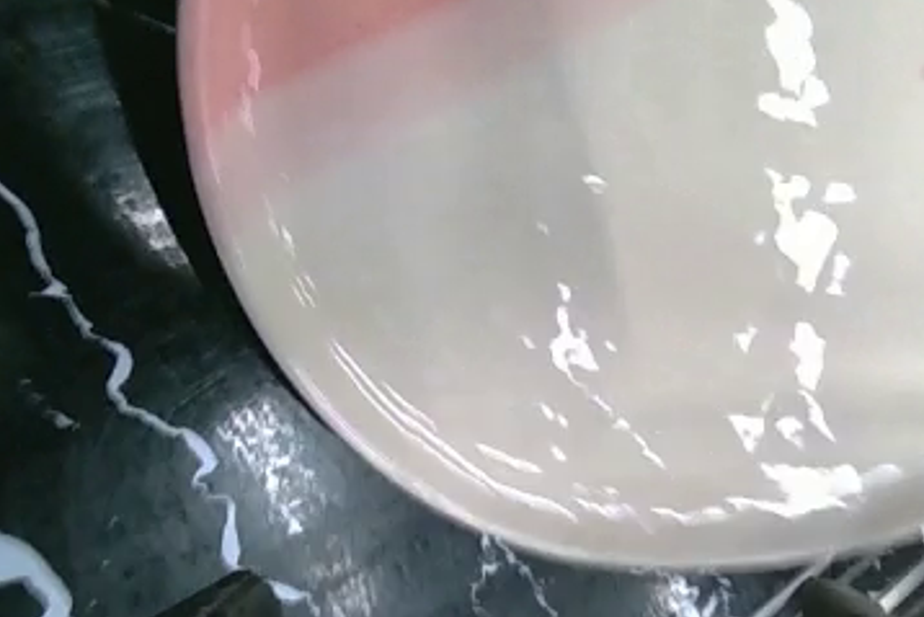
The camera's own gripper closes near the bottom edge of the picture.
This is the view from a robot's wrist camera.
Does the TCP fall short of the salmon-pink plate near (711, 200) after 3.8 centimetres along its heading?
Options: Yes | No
Yes
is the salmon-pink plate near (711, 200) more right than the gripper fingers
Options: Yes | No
Yes
